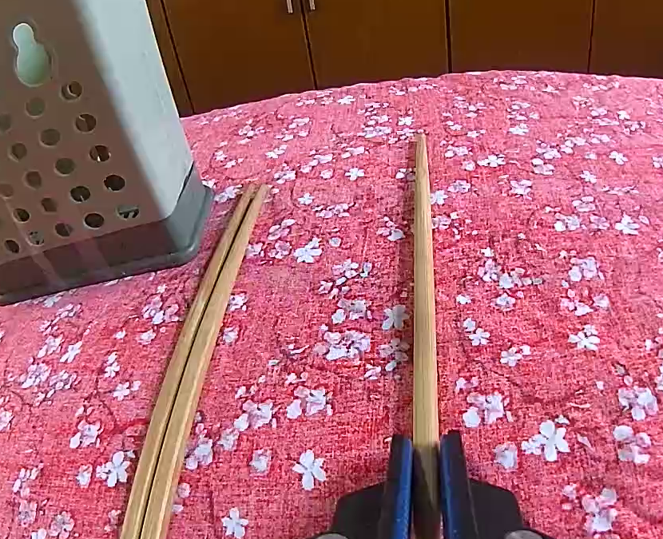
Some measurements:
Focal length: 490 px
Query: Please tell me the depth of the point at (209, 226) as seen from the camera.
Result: 0.226m
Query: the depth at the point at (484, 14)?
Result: 1.159m
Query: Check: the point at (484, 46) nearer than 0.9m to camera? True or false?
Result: False
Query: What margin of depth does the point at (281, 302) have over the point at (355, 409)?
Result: 0.039m
